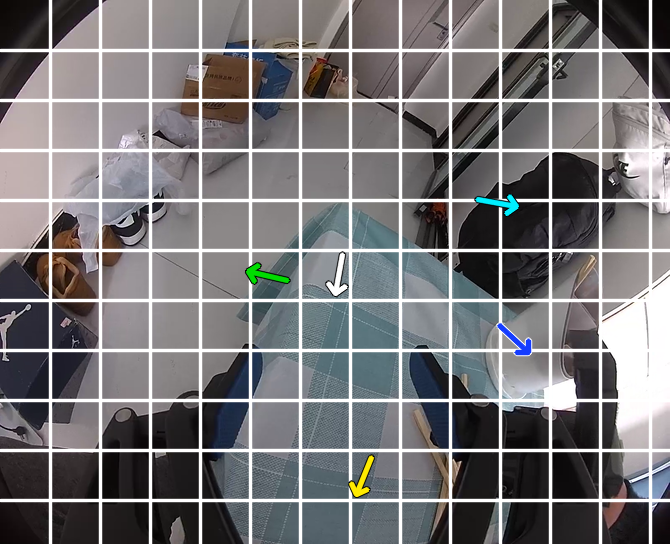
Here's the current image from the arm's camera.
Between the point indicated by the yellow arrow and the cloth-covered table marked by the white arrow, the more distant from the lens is the cloth-covered table marked by the white arrow.
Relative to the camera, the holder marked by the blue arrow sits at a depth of 8.8in.
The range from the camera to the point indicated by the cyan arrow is 18.8in.
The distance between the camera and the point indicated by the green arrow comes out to 26.5in.
